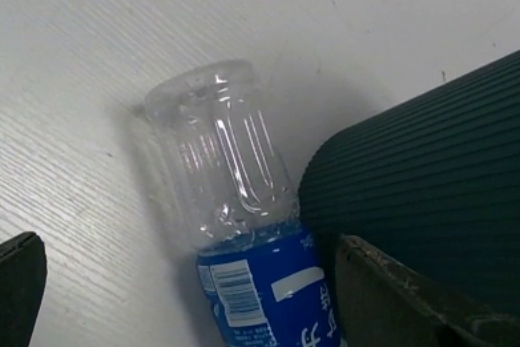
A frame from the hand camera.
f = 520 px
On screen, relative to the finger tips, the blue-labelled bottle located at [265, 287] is lower.
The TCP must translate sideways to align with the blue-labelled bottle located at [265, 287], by 3.4 centimetres right.
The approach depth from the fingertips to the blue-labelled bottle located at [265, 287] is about 4.2 centimetres.
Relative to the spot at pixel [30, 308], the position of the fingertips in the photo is higher.
